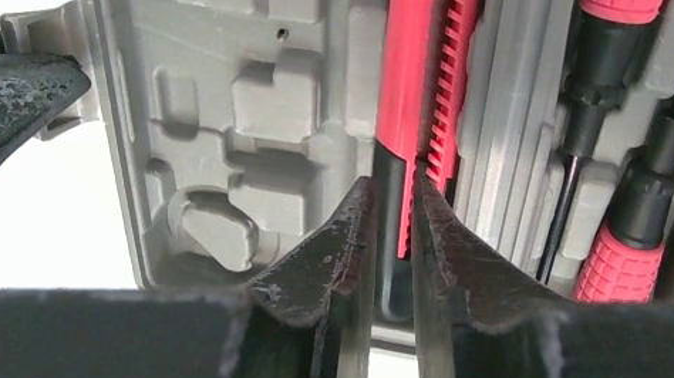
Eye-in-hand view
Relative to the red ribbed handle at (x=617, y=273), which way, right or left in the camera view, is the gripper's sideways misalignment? Left
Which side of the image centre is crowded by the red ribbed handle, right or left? Right
